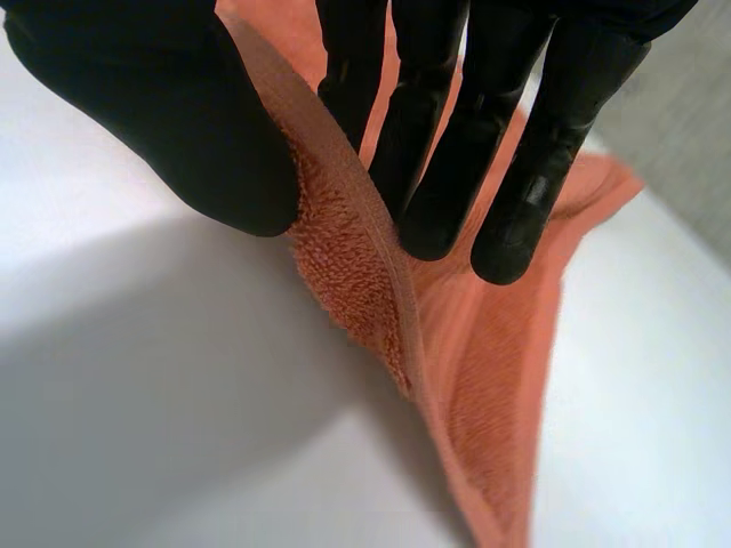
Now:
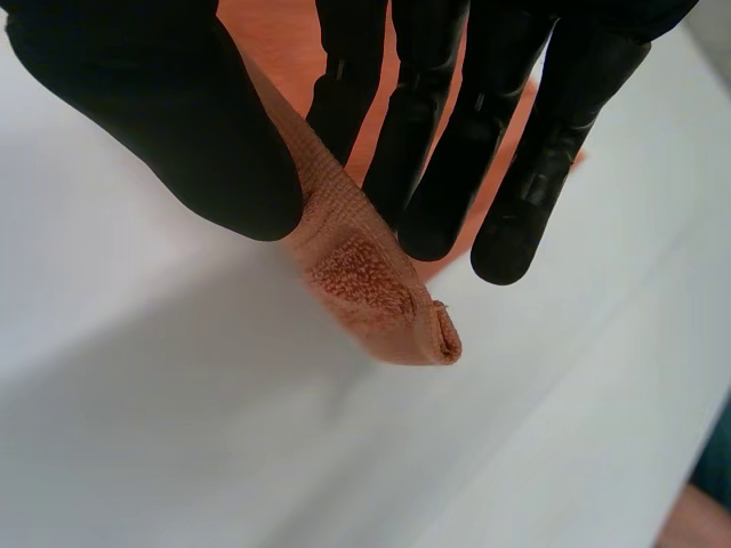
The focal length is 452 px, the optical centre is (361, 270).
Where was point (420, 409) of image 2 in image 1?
out of view
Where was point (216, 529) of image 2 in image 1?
out of view
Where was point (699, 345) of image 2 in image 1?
out of view
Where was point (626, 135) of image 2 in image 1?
[681, 330]
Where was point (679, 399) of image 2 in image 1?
out of view
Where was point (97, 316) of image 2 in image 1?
out of view
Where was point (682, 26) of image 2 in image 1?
[645, 201]
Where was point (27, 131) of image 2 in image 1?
out of view
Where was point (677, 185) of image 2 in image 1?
out of view
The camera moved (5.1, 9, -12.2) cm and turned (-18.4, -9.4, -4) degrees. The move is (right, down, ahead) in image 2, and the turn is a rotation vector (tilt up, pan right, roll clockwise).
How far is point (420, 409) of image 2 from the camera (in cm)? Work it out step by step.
Same point in image 1: out of view, so can't triangulate
Estimated depth ≈ 24.0 cm
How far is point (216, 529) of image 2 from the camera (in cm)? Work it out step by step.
Same point in image 1: out of view, so can't triangulate
Estimated depth ≈ 18.4 cm
